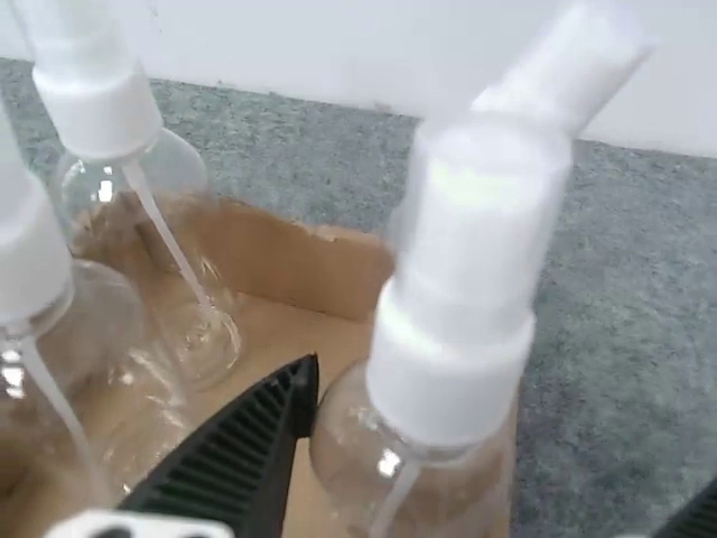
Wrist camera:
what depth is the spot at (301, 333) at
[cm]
22.4

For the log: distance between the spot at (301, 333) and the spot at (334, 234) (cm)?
5.2

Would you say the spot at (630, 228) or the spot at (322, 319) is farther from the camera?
spot at (630, 228)

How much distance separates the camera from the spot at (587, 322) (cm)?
22.8

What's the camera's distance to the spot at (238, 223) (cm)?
20.6

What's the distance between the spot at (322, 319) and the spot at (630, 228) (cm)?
16.7

